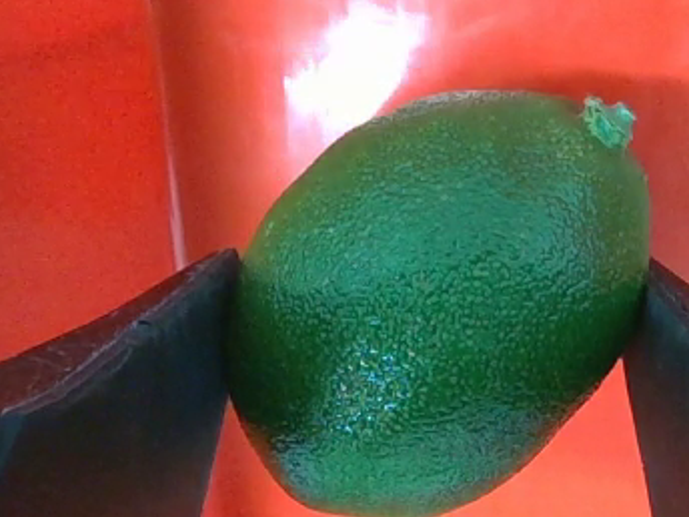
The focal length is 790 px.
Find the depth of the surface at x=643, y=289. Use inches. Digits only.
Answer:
4.9
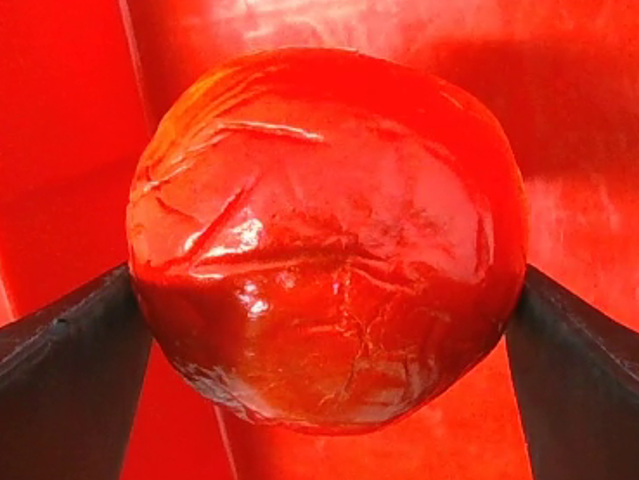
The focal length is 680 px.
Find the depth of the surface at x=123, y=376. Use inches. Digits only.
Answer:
5.2
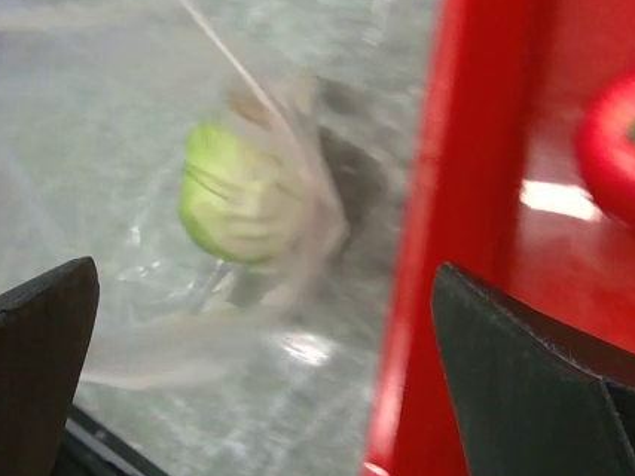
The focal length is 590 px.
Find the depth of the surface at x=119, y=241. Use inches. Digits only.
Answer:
19.7
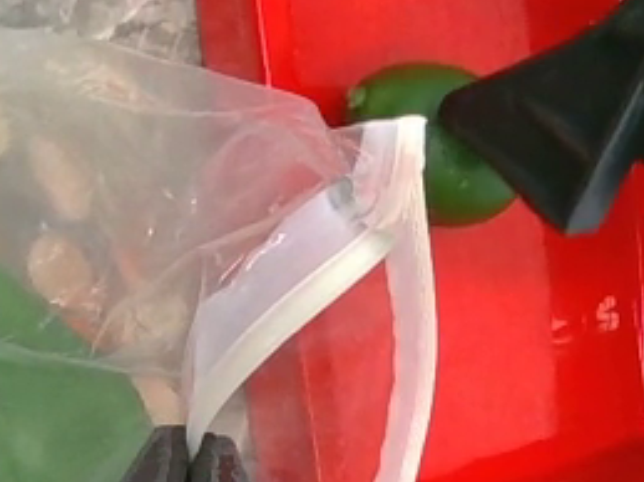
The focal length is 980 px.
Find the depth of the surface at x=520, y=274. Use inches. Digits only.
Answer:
19.8
